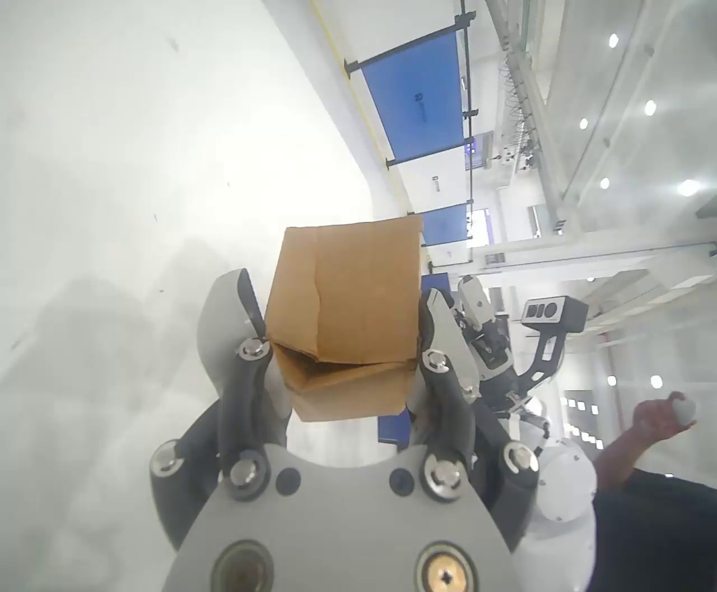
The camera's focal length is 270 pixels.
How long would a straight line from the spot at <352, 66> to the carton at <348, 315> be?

143 inches

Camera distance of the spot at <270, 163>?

11 inches

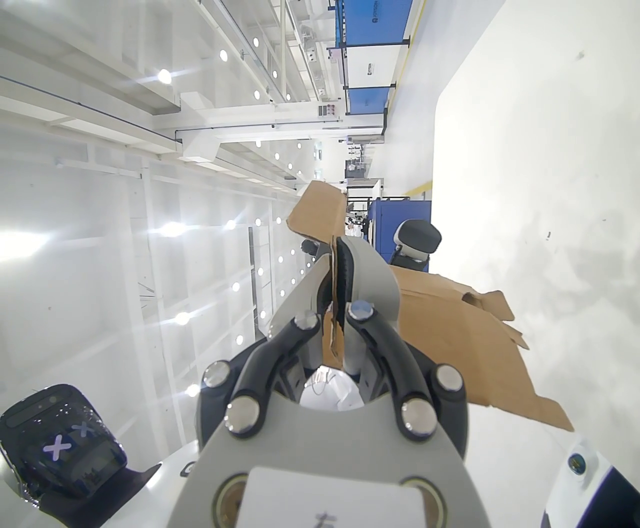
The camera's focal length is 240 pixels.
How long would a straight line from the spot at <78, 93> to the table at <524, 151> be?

169 inches

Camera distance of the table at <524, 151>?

14 inches

